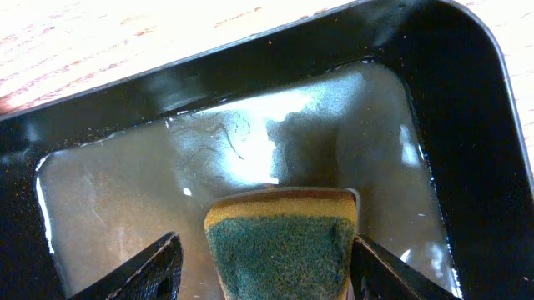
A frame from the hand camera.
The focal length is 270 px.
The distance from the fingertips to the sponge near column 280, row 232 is 1.3cm.
